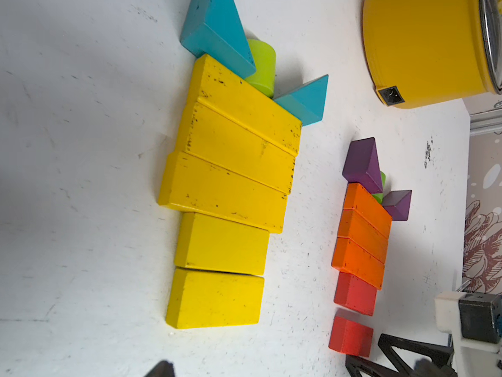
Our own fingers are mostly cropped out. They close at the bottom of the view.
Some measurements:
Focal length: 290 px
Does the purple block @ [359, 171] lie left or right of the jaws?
right
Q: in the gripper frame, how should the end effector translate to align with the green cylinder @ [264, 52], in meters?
left by 0.020, up by 0.090
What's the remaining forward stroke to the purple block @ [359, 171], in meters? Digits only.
0.215
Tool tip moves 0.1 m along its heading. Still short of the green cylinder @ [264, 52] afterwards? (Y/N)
Y
